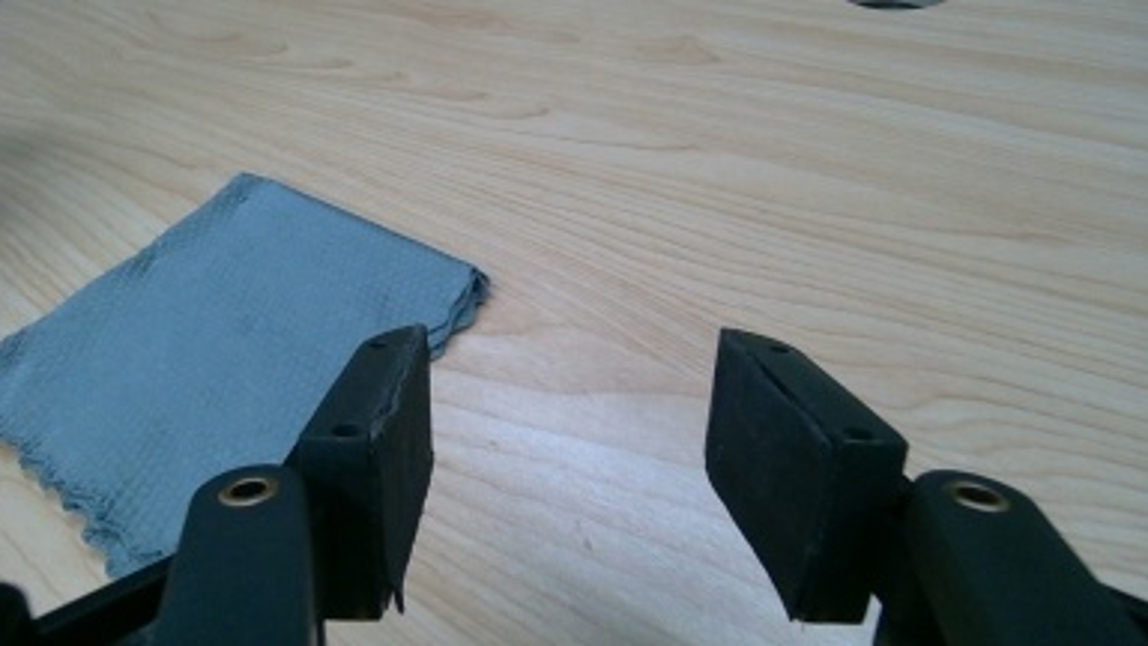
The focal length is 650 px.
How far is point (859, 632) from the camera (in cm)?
12.8
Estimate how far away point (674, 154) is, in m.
0.236
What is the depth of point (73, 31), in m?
0.404
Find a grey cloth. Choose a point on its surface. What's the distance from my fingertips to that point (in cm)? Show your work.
Where the fingertips would meet: pixel (570, 396), depth ≈ 11.2 cm
Grey cloth: pixel (162, 384), depth ≈ 19.8 cm
Ahead = object depth - fingertip depth = 19.8 - 11.2 = 8.6 cm
Right of the fingertips ≈ -11.8 cm
Down from the fingertips ≈ 0.1 cm
Total distance = √(ahead² + right² + down²) = √(8.6² + (-11.8)² + 0.1²) = 14.6 cm
